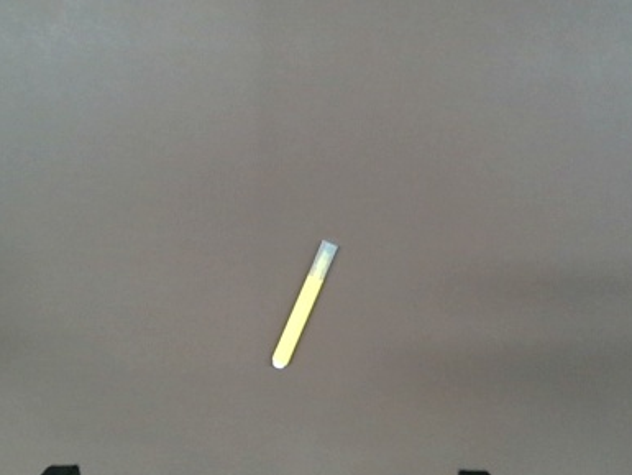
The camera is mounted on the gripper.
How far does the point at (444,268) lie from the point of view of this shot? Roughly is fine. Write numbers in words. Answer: sixty centimetres
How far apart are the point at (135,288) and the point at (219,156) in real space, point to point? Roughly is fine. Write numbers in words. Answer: fifteen centimetres
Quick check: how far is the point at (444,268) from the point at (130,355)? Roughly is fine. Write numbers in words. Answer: thirty-two centimetres
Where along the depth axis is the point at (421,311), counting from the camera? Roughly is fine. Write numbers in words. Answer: sixty-one centimetres
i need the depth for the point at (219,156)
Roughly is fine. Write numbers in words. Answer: fifty-nine centimetres
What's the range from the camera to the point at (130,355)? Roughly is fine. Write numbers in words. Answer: sixty-two centimetres
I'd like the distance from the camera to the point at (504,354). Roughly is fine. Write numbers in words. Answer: sixty-two centimetres
